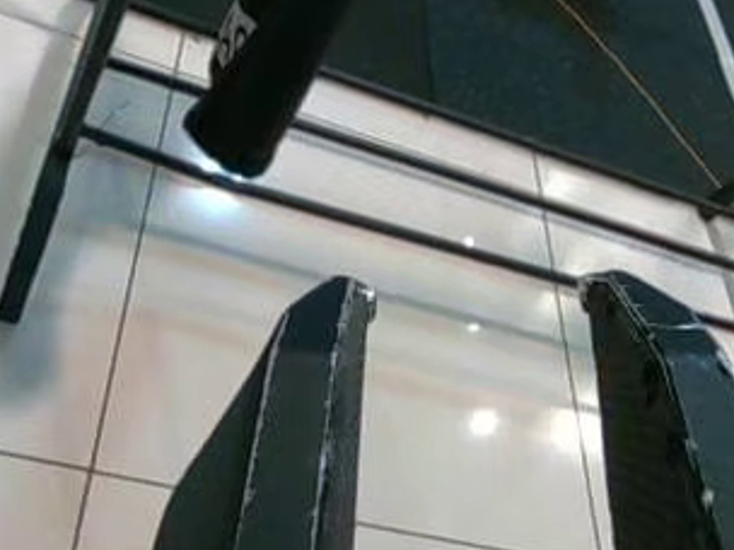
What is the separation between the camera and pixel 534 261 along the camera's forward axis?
1278mm

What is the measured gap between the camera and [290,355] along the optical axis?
0.092m

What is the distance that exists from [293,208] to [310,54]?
1.439ft

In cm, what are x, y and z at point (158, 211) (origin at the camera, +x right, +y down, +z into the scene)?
(-22.7, -7.2, 106.5)

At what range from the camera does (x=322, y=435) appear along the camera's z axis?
0.273 ft

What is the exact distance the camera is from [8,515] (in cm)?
83.9

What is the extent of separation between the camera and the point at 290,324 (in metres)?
0.099

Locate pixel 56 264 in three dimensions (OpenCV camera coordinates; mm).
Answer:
(-306, -13, 974)

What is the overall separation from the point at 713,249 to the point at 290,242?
690 mm

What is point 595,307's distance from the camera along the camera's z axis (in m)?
0.110

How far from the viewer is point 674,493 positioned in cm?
8.0

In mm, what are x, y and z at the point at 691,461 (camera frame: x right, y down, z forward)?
(26, 15, 79)

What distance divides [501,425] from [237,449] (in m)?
1.056

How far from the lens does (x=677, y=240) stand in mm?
1431

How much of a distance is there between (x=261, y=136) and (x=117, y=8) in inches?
6.56

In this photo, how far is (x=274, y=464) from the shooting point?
8.0 cm
